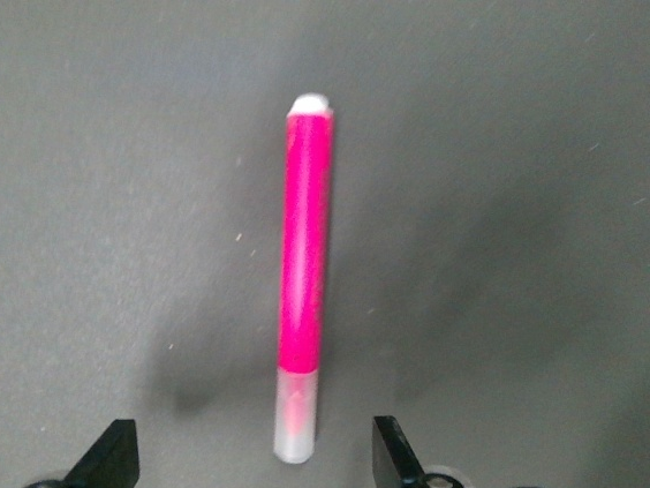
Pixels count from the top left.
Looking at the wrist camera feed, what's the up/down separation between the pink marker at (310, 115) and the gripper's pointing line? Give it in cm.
11.8cm up in the wrist view.
